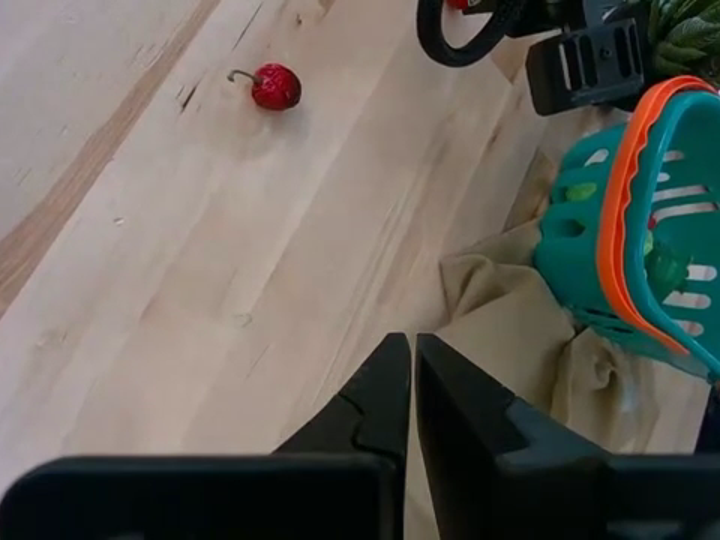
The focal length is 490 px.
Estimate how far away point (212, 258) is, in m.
0.228
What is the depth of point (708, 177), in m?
0.381
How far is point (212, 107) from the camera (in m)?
0.225
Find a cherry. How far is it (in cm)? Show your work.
Location: (276, 86)
Edges: (264, 65), (264, 108)
Span in the image = 108 − 65 = 43 px
Actual span ≈ 2.0 cm
Distance from the camera = focal length × actual span ÷ span in the image = 490 × 2.0 ÷ 43 = 22.8 cm
